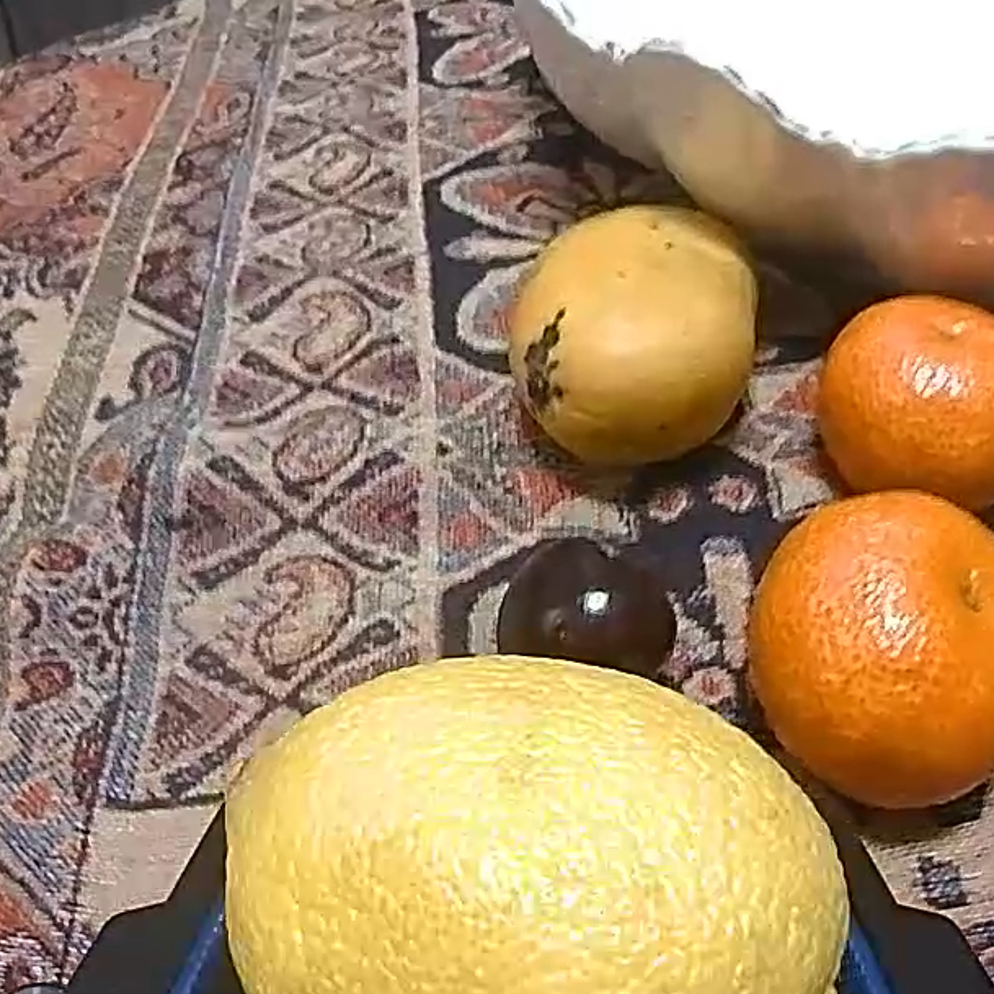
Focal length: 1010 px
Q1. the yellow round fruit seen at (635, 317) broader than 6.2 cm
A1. No.

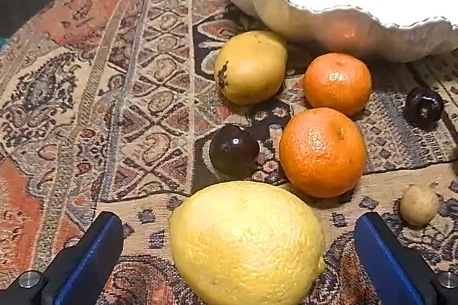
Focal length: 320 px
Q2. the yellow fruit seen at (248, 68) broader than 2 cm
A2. Yes.

